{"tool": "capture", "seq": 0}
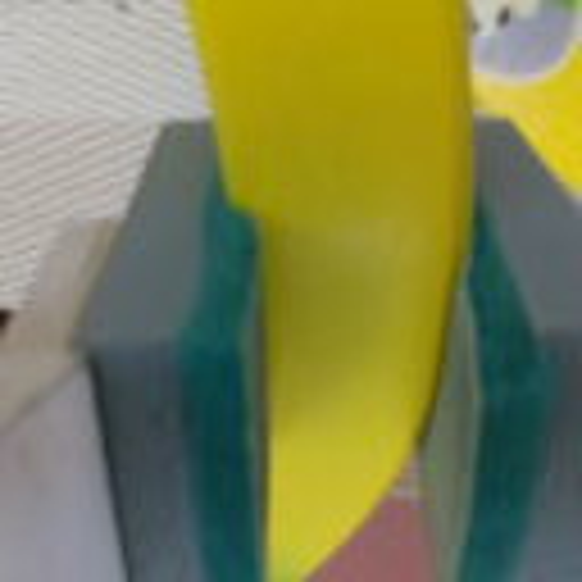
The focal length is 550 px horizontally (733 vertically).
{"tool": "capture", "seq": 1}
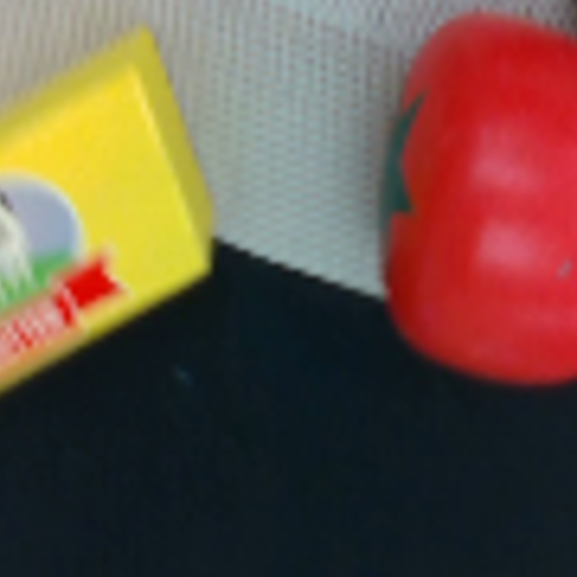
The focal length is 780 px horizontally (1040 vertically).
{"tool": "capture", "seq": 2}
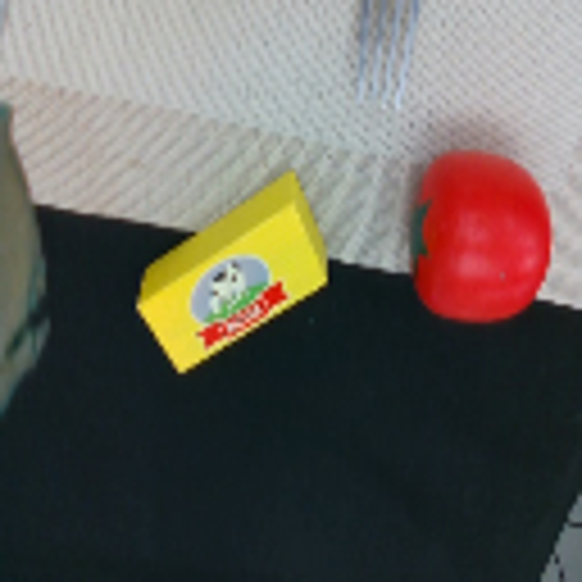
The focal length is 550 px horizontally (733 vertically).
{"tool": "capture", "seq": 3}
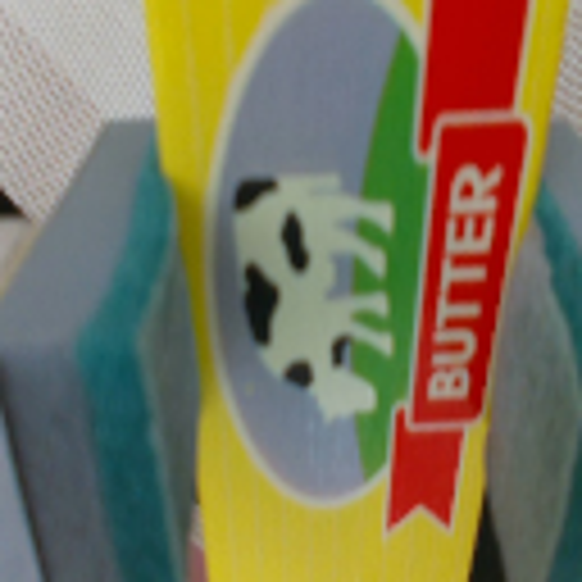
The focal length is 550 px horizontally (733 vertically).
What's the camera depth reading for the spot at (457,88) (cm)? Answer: 5.2 cm
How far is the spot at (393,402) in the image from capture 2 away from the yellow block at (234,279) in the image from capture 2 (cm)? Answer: 11.0 cm
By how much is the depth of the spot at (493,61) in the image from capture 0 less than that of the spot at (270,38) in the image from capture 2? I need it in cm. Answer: 8.5 cm
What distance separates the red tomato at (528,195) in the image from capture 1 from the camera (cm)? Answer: 14.4 cm
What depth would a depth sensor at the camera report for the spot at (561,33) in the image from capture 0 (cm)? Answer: 13.4 cm
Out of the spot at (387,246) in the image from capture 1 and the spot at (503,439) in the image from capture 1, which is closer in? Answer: The spot at (387,246) in the image from capture 1
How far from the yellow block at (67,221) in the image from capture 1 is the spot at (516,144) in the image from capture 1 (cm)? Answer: 9.2 cm
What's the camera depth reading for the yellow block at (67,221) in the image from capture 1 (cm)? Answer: 16.7 cm
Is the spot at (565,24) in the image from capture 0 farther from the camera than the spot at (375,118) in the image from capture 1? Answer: No
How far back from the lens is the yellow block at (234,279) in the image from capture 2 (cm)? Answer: 25.1 cm
